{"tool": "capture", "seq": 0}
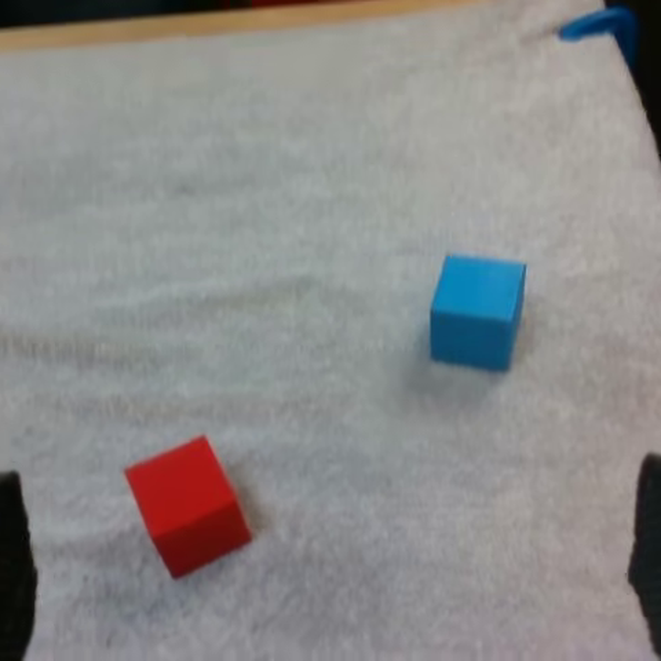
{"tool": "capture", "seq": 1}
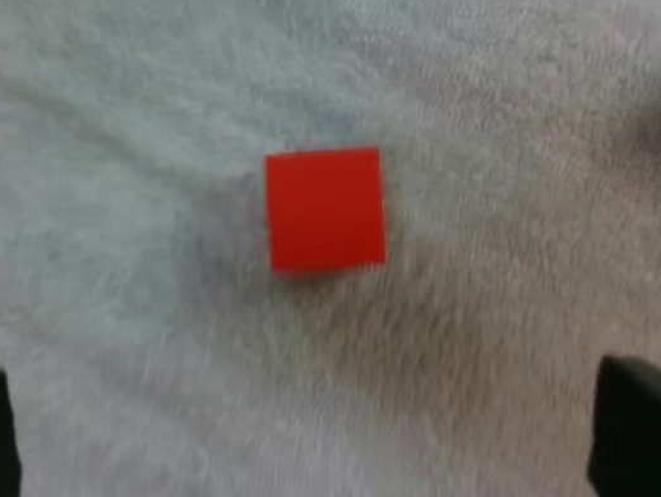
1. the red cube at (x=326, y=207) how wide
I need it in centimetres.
About 4.0 cm
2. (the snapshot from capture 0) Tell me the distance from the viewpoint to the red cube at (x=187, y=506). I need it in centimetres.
About 35.1 cm
